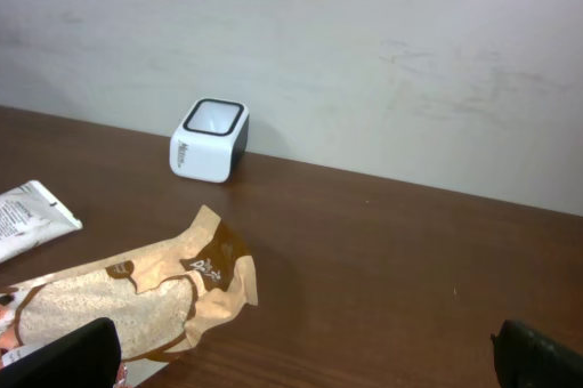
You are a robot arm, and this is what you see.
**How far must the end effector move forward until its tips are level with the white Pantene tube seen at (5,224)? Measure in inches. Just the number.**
9.3

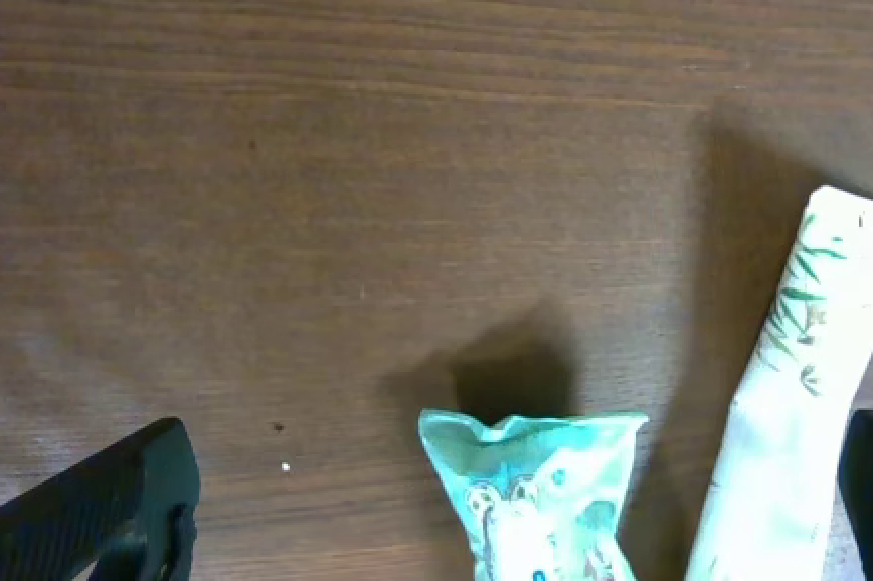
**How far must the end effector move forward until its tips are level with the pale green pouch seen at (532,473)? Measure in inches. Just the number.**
3.8

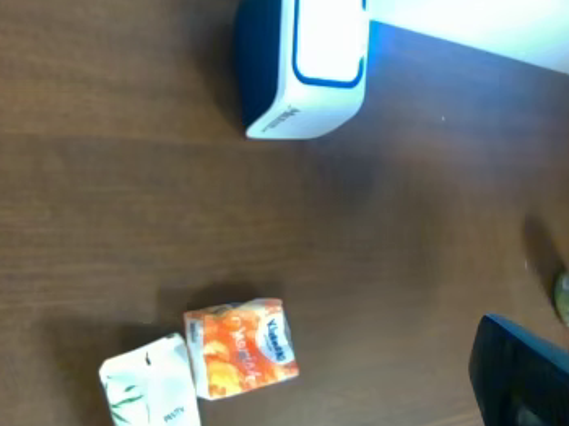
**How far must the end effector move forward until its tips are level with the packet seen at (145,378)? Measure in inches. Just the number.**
5.6

